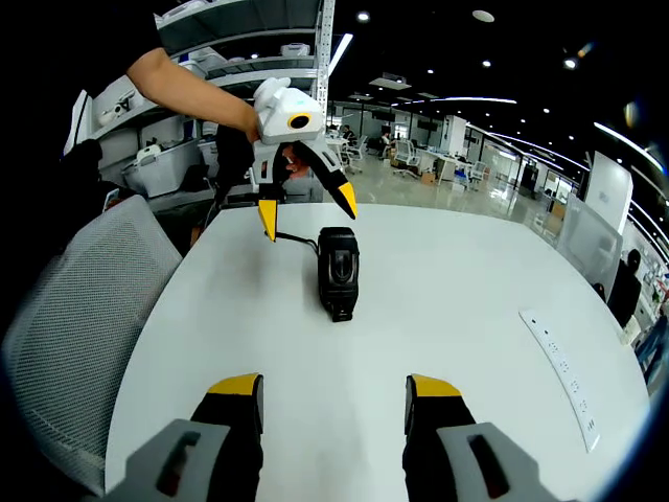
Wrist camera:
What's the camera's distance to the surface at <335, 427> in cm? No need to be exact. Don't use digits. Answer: Fifteen centimetres
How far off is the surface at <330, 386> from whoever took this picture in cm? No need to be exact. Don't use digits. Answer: Nineteen centimetres
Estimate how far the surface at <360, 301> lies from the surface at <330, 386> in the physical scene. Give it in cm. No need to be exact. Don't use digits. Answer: Twelve centimetres
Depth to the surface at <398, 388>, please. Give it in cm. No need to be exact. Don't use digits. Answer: Nineteen centimetres
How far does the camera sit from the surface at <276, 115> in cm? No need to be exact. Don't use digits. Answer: Nineteen centimetres
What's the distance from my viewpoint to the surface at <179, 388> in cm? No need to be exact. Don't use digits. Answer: Sixteen centimetres
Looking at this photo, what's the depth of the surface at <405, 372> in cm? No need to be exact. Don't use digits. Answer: Twenty centimetres
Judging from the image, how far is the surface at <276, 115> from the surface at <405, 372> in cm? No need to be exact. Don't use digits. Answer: Thirty centimetres
